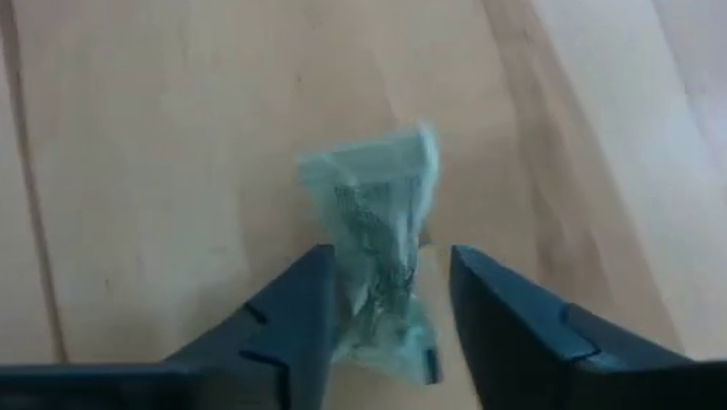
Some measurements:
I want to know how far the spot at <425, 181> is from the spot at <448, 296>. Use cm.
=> Around 3.0 cm, point to point.
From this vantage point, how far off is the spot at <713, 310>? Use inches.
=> It's 5.0 in away.
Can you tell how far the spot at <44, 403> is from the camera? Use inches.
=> Around 1.3 in.
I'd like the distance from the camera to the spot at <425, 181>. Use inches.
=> Roughly 4.2 in from the viewpoint.
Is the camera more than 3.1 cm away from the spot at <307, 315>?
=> yep
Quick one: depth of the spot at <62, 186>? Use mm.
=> I'd estimate 105 mm.
